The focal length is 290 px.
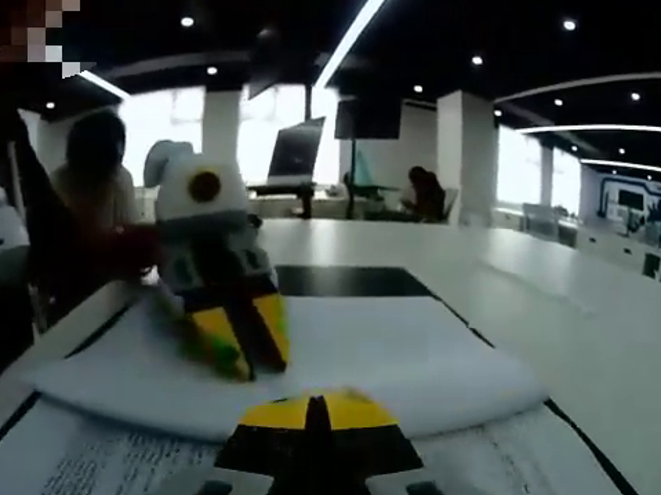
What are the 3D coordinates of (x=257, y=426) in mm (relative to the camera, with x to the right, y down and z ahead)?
(-22, 55, 75)

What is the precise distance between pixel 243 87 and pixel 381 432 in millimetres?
5050

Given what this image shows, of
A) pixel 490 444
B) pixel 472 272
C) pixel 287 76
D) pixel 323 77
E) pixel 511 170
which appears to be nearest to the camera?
pixel 490 444

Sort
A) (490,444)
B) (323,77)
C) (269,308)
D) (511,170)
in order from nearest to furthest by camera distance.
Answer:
(490,444)
(269,308)
(323,77)
(511,170)

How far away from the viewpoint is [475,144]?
4.032 m

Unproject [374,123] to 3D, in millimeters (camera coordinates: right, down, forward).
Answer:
(330, -913, 2002)

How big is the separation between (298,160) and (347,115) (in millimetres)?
1336

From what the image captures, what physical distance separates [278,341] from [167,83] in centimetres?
523.6

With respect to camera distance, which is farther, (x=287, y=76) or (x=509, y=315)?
(x=287, y=76)

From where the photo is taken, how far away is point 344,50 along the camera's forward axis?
2.895 meters

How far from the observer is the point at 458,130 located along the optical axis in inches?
158.33

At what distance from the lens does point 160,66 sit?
323.1 centimetres

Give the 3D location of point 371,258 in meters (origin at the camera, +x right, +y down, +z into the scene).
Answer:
(0.066, 0.017, 0.462)

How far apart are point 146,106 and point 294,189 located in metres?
4.589

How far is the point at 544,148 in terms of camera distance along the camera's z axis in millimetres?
4485

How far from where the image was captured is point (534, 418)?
115 mm

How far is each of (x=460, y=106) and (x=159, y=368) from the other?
192.99 inches

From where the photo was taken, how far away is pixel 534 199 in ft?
15.232

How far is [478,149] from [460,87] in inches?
42.26

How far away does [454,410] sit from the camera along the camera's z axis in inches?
5.04

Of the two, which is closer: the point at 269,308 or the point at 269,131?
the point at 269,308

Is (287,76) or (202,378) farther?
(287,76)

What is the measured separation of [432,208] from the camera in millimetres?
2789
